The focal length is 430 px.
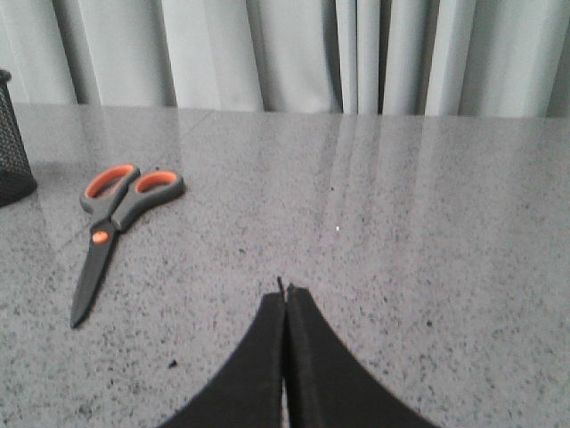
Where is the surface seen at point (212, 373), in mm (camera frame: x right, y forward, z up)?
(-35, 203, -78)

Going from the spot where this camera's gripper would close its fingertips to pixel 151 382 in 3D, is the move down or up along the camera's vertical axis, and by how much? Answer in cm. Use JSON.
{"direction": "down", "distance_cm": 4.8}

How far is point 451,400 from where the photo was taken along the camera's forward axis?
188 millimetres

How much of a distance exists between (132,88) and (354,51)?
0.33 meters

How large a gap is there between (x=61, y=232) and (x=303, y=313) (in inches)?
10.93

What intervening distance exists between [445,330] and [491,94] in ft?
1.63

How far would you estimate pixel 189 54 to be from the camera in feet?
2.03

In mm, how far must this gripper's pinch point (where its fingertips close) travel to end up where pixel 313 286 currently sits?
143

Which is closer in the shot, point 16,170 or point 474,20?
point 16,170

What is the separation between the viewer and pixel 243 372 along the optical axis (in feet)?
0.25

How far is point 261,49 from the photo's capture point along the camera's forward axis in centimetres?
63.3

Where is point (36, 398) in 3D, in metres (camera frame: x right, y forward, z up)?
(-0.110, 0.191, -0.084)

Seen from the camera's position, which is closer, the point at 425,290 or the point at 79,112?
the point at 425,290

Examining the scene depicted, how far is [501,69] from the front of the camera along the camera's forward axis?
602mm

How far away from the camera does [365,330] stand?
226mm

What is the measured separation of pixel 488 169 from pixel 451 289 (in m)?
0.21

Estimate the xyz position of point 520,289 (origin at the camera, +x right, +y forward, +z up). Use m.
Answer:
(0.134, 0.254, -0.049)

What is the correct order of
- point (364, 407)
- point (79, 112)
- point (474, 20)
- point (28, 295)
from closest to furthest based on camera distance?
point (364, 407) < point (28, 295) < point (474, 20) < point (79, 112)

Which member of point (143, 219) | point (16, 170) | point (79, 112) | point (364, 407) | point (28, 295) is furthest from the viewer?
point (79, 112)

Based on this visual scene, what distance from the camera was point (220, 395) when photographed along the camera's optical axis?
6.9cm

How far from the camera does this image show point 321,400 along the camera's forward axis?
67mm

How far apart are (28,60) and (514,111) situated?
0.70m

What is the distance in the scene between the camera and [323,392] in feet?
0.23

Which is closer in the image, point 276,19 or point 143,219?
point 143,219

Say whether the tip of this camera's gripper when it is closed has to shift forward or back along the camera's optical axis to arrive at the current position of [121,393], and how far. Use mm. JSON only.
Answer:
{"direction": "forward", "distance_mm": 75}

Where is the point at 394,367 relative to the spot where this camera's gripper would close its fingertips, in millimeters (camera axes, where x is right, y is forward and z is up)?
(49, 87, -44)

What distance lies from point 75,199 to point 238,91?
1.065ft
